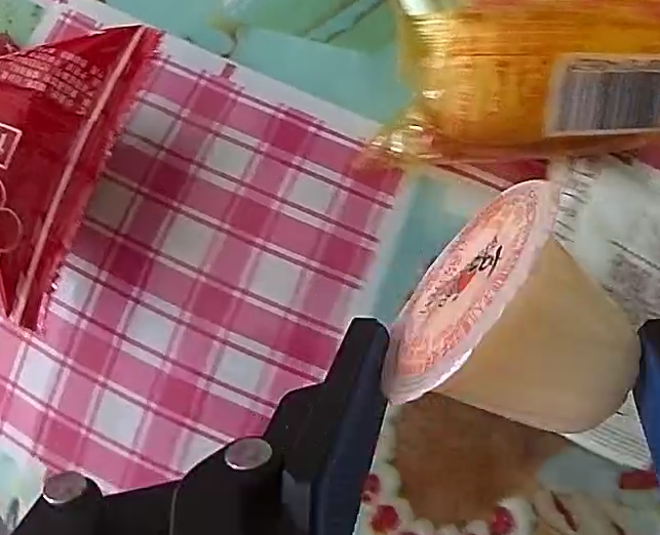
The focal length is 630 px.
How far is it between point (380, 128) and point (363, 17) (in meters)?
0.038

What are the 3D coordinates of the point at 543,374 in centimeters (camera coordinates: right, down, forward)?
(3.2, 1.7, 9.2)

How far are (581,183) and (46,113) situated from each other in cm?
14.0

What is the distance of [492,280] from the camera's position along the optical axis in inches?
3.66

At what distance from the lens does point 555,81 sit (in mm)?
144

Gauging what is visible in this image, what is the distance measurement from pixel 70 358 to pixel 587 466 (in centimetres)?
14.7

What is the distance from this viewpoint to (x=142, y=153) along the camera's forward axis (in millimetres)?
177

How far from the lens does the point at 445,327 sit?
3.83 inches

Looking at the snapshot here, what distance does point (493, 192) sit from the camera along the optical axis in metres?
0.180

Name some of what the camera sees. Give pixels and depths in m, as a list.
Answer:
- orange packet [550, 76]: 0.143 m
- red packet [16, 148]: 0.128 m
- white packet [643, 230]: 0.161 m
- little pudding cup [509, 301]: 0.085 m

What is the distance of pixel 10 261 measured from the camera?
0.128m

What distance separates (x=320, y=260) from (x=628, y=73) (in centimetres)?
9.7

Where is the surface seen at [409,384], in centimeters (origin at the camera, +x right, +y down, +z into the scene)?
(1.2, 1.8, 9.8)

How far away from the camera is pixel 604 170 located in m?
0.166

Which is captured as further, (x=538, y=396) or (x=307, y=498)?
(x=538, y=396)

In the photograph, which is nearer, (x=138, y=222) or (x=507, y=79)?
(x=507, y=79)

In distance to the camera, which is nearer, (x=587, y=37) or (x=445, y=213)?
(x=587, y=37)

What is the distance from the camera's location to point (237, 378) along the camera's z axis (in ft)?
0.543
